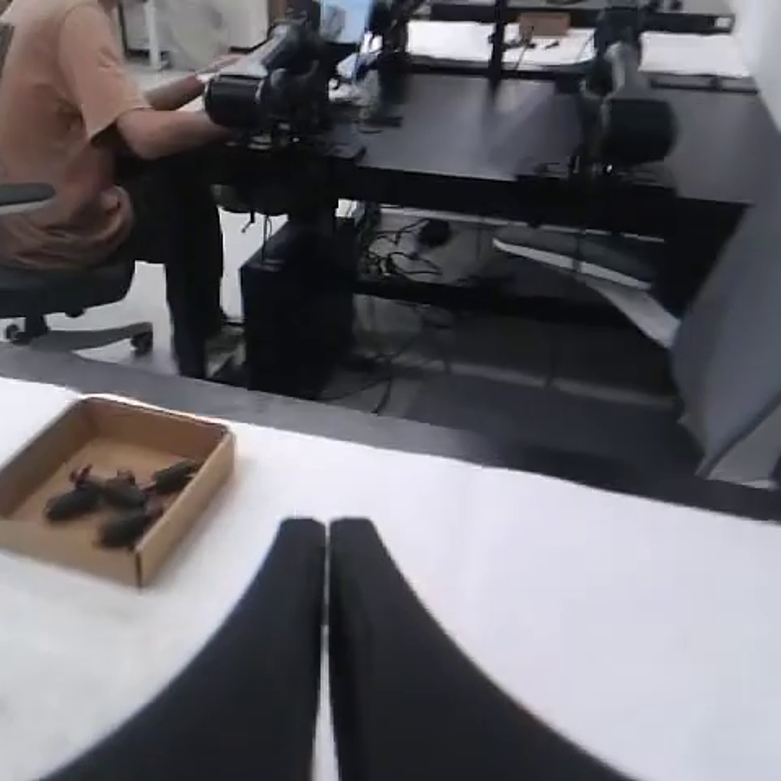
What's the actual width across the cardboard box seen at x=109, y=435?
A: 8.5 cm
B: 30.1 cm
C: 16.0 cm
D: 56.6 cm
C
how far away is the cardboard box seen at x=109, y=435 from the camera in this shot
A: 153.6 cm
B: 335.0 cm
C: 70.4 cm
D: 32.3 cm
C
